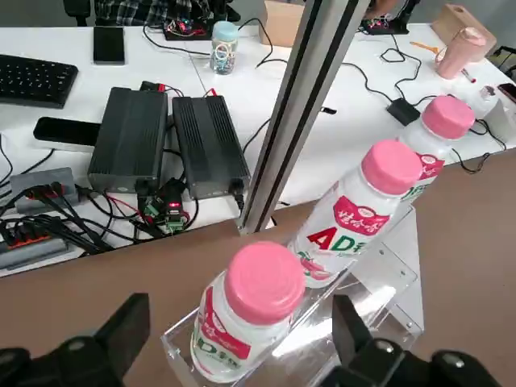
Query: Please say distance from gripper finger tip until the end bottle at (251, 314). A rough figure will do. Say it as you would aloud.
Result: One centimetre.
